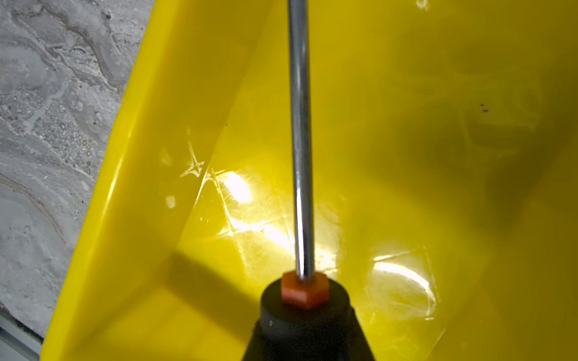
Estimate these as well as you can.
- point-to-point distance pixel (x=236, y=59)–pixel (x=106, y=286) (millimeters): 120
- pixel (x=106, y=286) camera range (millimeters): 156
- farther from viewpoint pixel (x=243, y=322) vs pixel (x=236, y=59): pixel (x=243, y=322)
- pixel (x=171, y=301) camera depth (millimeters): 206
- far object pixel (x=454, y=326) vs pixel (x=112, y=87): pixel (x=112, y=87)
